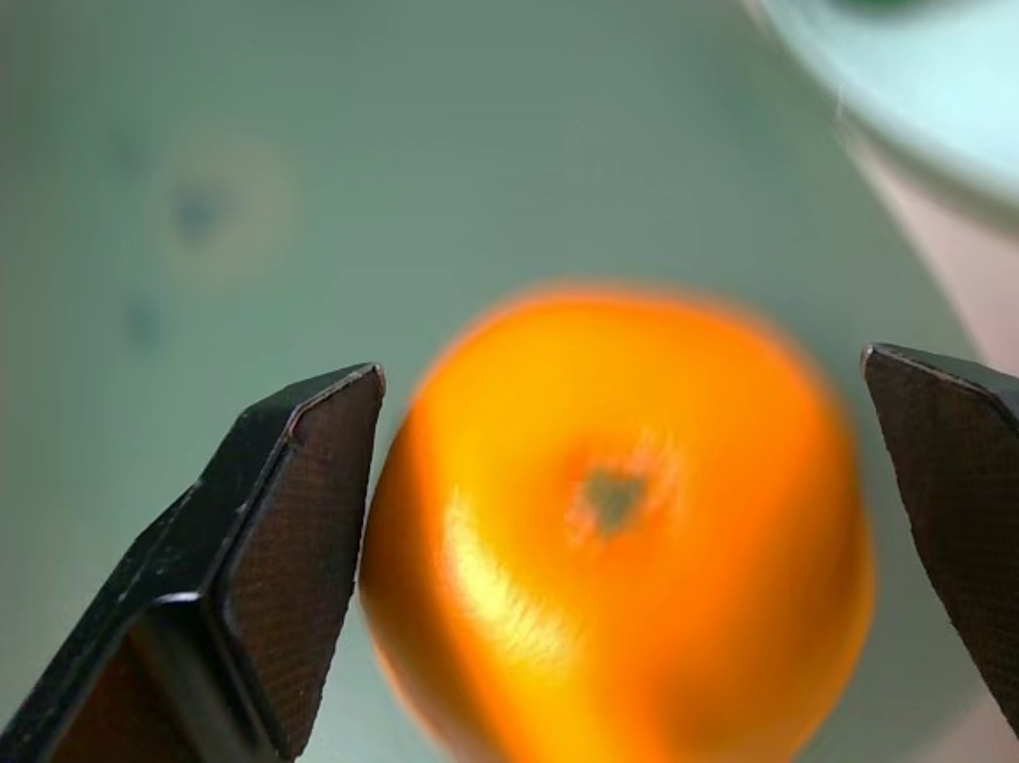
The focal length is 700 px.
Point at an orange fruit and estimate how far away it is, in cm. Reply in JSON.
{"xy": [617, 564], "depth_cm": 8.2}
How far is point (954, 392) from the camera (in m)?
0.08
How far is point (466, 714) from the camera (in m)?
0.08
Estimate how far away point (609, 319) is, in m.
0.10
